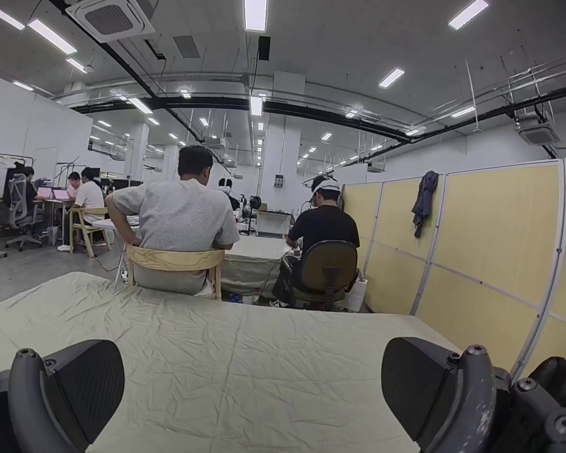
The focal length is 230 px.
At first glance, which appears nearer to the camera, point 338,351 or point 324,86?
point 338,351

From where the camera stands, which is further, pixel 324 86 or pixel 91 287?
pixel 324 86

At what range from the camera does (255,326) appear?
0.868 m

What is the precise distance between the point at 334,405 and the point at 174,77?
771.3 centimetres

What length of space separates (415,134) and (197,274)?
8163 millimetres

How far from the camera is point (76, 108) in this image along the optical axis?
490.8 cm

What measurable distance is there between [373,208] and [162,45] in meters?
6.931

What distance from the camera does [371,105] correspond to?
7.106 metres

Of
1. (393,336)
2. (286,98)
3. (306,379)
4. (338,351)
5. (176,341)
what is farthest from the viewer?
(286,98)

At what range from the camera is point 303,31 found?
4295 mm

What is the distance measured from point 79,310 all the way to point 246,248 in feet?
5.852

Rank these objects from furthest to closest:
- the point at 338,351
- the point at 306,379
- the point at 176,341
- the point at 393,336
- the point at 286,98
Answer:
the point at 286,98 → the point at 393,336 → the point at 338,351 → the point at 176,341 → the point at 306,379

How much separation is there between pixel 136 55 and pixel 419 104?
9506mm

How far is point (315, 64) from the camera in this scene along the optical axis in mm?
5719

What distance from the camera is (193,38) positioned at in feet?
14.565

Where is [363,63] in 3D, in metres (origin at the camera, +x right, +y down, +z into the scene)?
(2.407, -4.583, 5.252)

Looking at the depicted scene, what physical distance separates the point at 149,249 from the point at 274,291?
52.31 inches

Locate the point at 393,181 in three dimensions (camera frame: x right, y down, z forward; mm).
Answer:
(1149, -455, 2192)

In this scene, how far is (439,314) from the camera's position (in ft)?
4.154

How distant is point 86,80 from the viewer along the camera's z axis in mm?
5036

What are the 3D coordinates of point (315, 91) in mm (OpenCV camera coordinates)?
(1184, -4483, 6833)

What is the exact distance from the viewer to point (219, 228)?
44.11 inches

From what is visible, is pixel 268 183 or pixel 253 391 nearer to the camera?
pixel 253 391
